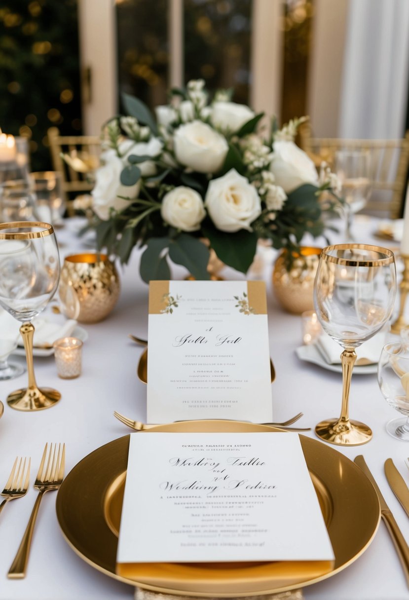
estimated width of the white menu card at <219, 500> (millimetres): 111
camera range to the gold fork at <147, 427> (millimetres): 865
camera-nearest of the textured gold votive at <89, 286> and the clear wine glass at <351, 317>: clear wine glass
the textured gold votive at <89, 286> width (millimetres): 79
